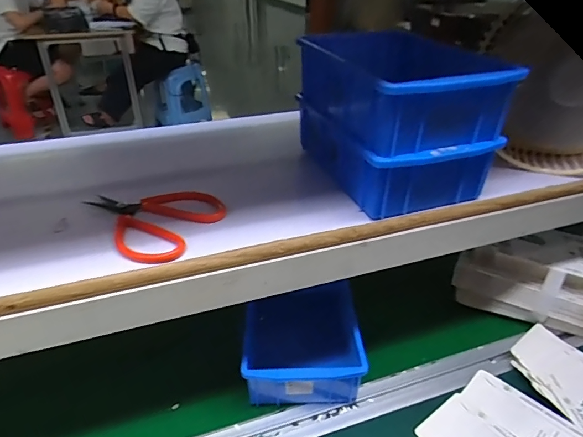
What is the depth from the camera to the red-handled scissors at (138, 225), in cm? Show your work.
Edges: (84, 203), (216, 197)
True size across the view ≈ 11.8 cm
Size in the image = √((216 − 84)² + (203 − 197)²) = 132 px
Focal length ≈ 430 px
Depth = focal length × true size / size in the image = 430 × 11.8 / 132 = 38.4 cm
